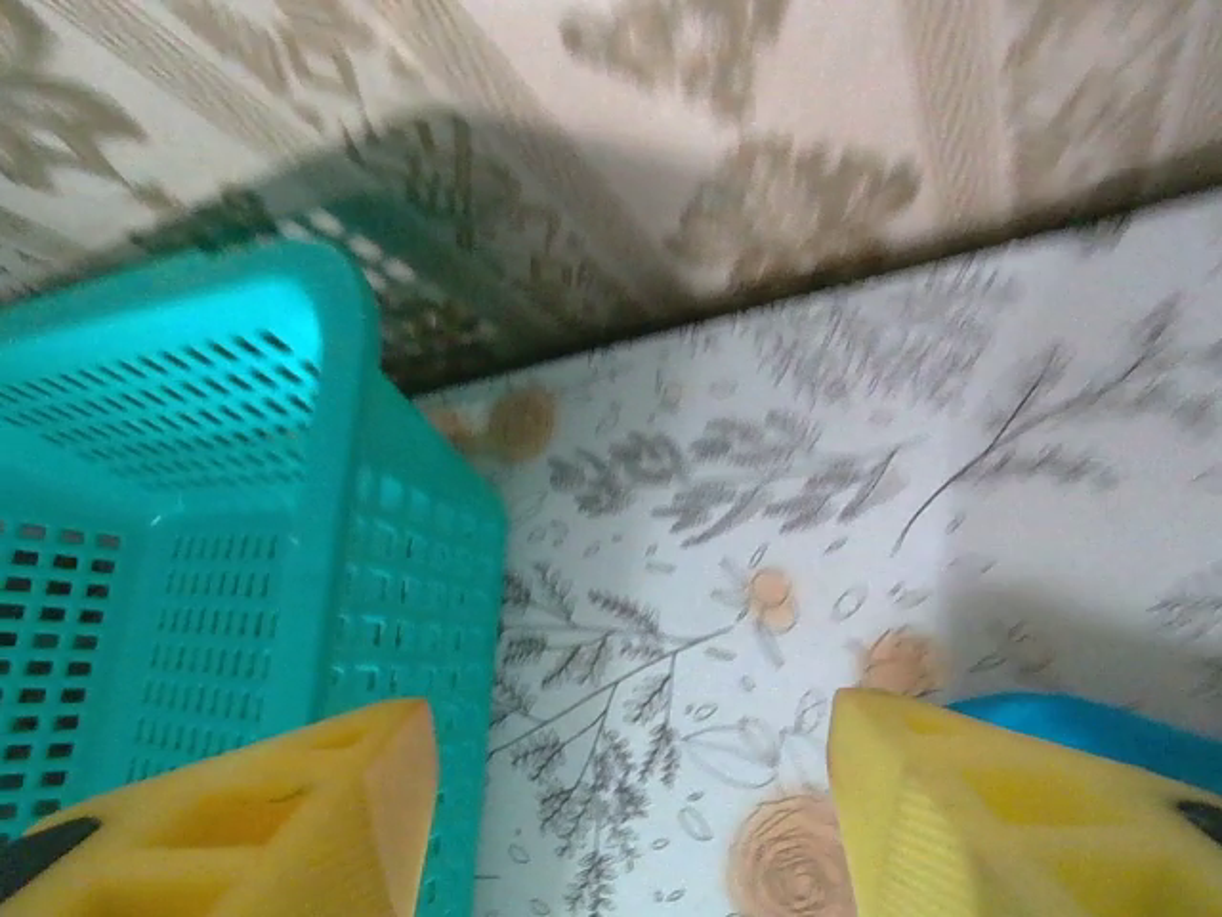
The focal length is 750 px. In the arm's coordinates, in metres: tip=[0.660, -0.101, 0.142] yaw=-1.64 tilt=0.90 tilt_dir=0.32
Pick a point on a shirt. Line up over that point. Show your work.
Shirt: at (1098, 723)
Going straight down, the gripper lands at: (821, 729)
Error right in the picture ~ 0.059 m
Error up in the picture ~ 0.000 m
Picture right, in the arm's axes = (cos(yaw), sin(yaw)) = (cos(-1.64), sin(-1.64)) = (-0.069, -0.998)
Picture up, in the arm's axes = (-sin(yaw), cos(yaw)) = (0.998, -0.069)
Move = error right * picture right + error up * picture up = 0.059 * (-0.069, -0.998) + 0.000 * (0.998, -0.069) = (-0.004, -0.059) m
Goal = tip + move = (0.660, -0.101) + (-0.004, -0.059) = (0.656, -0.160) m
Distance to move = sqrt((-0.004)**2 + (-0.059)**2) = 0.059 m
Lined up before moving (within 0.02 m)? 0.059 >= 0.02, so no
